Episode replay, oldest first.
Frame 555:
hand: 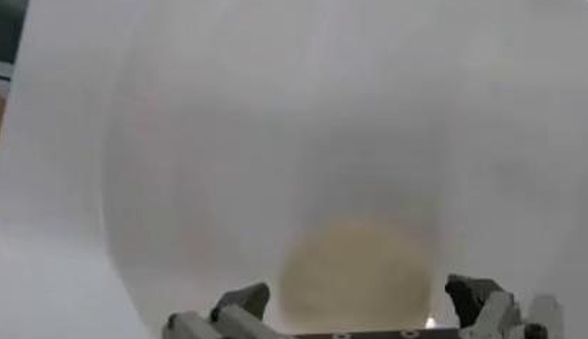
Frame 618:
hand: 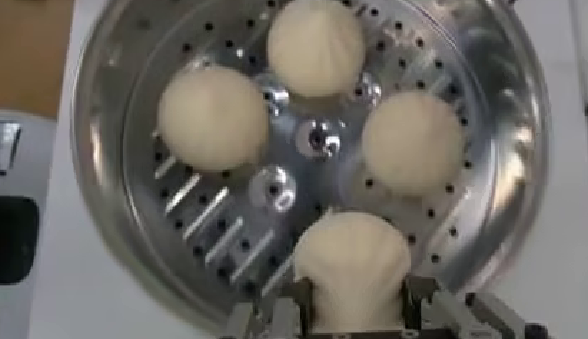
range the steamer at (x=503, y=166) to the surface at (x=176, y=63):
0.258 m
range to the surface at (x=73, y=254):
0.484 m
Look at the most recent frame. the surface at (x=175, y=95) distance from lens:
0.328 m
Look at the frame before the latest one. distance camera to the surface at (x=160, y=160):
0.263 m
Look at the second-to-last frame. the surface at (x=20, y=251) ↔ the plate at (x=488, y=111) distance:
0.273 m
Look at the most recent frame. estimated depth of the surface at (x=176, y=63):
0.374 m
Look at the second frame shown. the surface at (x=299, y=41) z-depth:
0.337 m
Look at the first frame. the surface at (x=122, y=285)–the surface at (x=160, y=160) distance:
0.073 m
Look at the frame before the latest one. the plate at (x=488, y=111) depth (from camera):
0.258 m
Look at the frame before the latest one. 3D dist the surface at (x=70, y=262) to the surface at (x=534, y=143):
0.267 m
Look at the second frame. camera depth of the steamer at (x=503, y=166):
0.330 m
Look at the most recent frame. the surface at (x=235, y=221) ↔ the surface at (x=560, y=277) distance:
0.378 m
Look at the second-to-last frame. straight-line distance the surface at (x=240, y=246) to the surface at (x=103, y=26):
0.148 m
